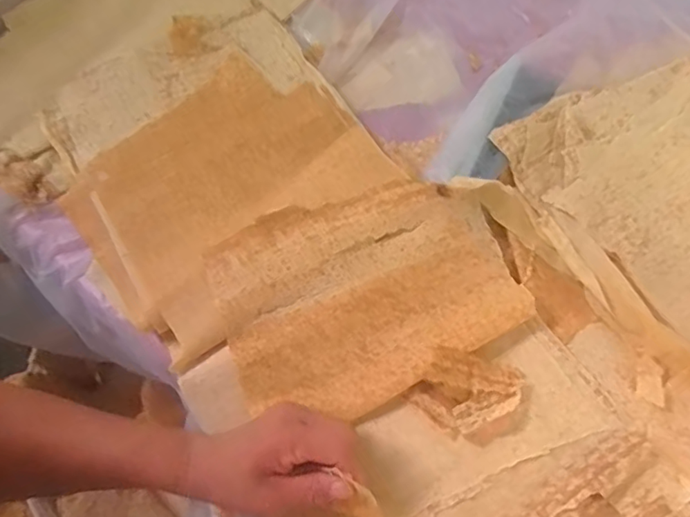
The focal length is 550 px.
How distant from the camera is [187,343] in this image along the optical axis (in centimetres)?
45.7

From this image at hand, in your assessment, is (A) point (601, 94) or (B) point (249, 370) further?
(A) point (601, 94)

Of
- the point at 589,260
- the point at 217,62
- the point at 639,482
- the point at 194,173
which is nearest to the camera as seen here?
the point at 639,482

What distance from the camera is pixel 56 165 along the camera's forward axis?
1.887ft

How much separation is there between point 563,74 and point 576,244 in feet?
0.715

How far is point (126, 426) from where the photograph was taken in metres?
0.406

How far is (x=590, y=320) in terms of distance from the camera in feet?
1.545

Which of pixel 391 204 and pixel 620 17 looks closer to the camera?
pixel 391 204

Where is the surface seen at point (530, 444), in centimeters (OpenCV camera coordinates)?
(14.4, 14.4, 42.6)

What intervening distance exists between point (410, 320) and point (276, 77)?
31.7 cm

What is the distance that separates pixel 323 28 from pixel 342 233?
321mm

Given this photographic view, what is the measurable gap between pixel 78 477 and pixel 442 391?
0.274 meters

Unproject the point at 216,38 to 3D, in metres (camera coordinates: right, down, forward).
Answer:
(-0.150, -0.258, 0.644)

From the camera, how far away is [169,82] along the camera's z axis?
0.606m

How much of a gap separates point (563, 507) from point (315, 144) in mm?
380

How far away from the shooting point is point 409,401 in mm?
440

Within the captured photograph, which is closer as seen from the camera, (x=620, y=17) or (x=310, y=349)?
(x=310, y=349)

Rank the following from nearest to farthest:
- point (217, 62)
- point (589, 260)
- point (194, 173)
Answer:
point (589, 260), point (194, 173), point (217, 62)

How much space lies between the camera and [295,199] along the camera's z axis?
0.501 m

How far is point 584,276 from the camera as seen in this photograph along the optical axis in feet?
1.579

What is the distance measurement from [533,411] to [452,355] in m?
0.077

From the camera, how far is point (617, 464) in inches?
16.02

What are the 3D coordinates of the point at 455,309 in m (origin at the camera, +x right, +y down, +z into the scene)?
(0.094, 0.044, 0.468)
